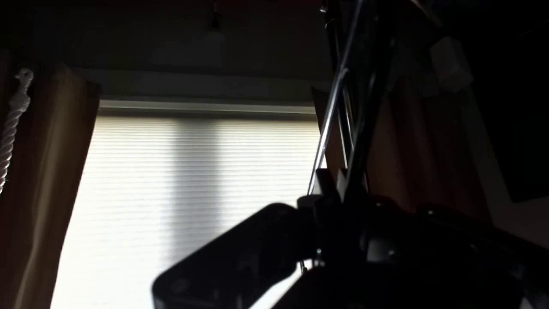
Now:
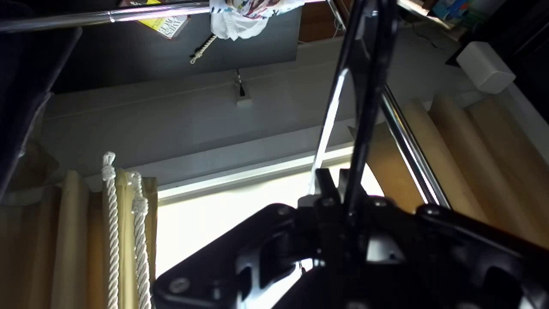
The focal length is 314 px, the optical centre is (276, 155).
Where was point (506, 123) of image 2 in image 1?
[451, 121]
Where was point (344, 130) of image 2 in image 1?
[305, 88]
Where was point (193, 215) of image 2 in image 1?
[133, 133]
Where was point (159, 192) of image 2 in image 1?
[102, 100]
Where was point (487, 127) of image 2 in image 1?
[434, 121]
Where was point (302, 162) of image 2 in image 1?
[259, 110]
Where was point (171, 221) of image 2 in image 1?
[109, 133]
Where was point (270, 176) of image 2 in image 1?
[223, 115]
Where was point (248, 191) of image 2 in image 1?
[197, 123]
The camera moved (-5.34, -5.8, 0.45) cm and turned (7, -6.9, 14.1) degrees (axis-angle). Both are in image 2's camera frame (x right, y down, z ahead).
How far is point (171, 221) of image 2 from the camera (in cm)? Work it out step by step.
Match in image 1: (109, 133)
Lens distortion: small
Without the rotation = (109, 133) rotated by (-7, 6.9, -14.1) degrees = (158, 206)
Parallax in y = 206 − 221 = -15 px
Pixels from centre = 206 − 155 = 51 px
Depth = (focal length × move down − pixels from centre × move ahead) / parallax = (314 × (-5.8) − 51 × 0.45) / (-15) = (-1821.2 − 22.95) / (-15) = -1844.15 / (-15) = 122.9 cm
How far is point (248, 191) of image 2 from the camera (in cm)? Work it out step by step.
Match in image 1: (197, 123)
Lens distortion: small
Without the rotation = (197, 123) rotated by (-7, 6.9, -14.1) degrees = (235, 177)
Parallax in y = 177 − 191 = -14 px
Pixels from centre = 177 − 155 = 22 px
Depth = (focal length × move down − pixels from centre × move ahead) / parallax = (314 × (-5.8) − 22 × 0.45) / (-14) = (-1821.2 − 9.9) / (-14) = -1831.1 / (-14) = 130.8 cm
